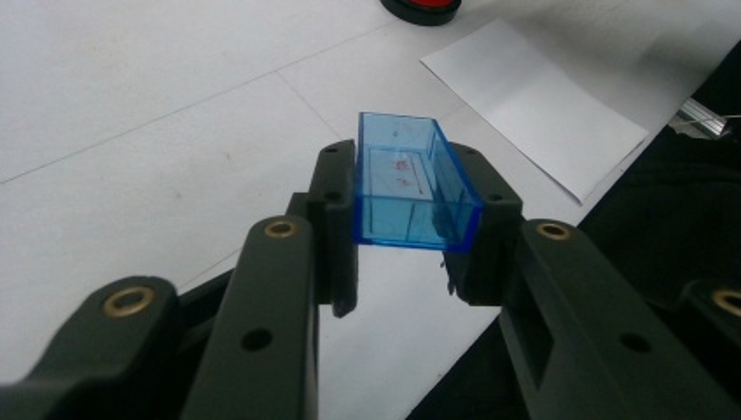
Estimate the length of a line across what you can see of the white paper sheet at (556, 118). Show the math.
Real span ≈ 14.6 cm
Opposite edges: (464, 40), (613, 166)
Apparent span = √((613 − 464)² + (166 − 40)²) = 195 px
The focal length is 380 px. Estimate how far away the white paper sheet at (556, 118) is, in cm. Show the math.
Depth = focal length × real span / apparent span = 380 × 14.6 / 195 = 28.5 cm
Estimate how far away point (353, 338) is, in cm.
17.1
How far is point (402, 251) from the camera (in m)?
0.198
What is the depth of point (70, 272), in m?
0.161
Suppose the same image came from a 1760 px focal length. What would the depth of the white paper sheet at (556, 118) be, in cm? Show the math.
Depth = focal length × real span / apparent span = 1760 × 14.6 / 195 = 131.8 cm
